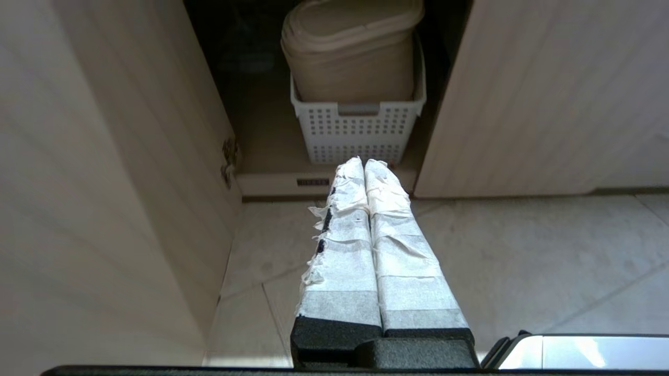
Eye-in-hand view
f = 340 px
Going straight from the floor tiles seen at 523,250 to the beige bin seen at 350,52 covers 572 mm.
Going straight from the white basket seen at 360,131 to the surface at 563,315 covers 556 mm.
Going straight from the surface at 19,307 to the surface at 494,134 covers 669 mm.
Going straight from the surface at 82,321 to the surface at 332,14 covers 550 mm.
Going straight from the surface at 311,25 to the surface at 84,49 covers 341 mm.
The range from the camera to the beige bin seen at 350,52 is 572 mm.
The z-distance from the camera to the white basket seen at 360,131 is 696 mm.
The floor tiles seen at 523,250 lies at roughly 757 mm from the camera.
